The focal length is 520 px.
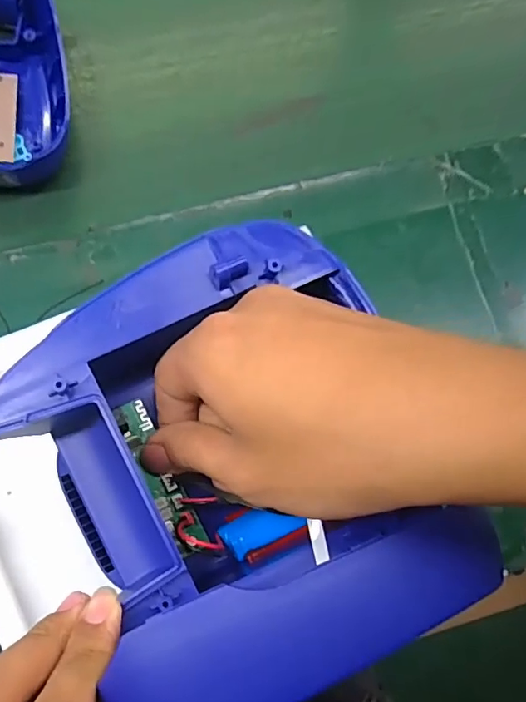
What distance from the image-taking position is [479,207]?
585mm

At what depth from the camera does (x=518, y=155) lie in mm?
614

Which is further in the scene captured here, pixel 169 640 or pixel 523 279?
pixel 523 279

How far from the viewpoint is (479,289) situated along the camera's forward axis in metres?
0.557

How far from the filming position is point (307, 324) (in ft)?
0.599

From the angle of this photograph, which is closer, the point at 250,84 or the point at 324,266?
the point at 324,266

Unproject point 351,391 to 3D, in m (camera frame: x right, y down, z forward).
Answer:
(0.025, 0.014, 0.161)

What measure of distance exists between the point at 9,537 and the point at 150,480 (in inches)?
7.86

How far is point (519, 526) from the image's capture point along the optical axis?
488 millimetres

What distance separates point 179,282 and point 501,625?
1447 mm

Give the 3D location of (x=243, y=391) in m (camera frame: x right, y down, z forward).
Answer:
(-0.008, 0.015, 0.174)

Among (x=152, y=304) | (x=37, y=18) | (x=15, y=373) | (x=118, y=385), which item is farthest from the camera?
(x=37, y=18)

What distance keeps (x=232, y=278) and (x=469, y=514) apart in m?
0.134

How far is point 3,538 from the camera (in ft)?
1.176

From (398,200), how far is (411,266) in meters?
0.068

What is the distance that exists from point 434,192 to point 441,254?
2.51 inches

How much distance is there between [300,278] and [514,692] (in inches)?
59.31

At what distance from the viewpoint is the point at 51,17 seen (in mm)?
493

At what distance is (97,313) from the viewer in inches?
8.61

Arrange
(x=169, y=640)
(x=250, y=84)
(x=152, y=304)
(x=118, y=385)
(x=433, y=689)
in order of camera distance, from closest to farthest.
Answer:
1. (x=169, y=640)
2. (x=152, y=304)
3. (x=118, y=385)
4. (x=250, y=84)
5. (x=433, y=689)

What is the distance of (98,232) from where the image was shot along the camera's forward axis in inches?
18.90

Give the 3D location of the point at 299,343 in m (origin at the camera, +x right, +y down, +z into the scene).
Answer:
(0.010, 0.000, 0.175)

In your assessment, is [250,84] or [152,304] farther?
[250,84]
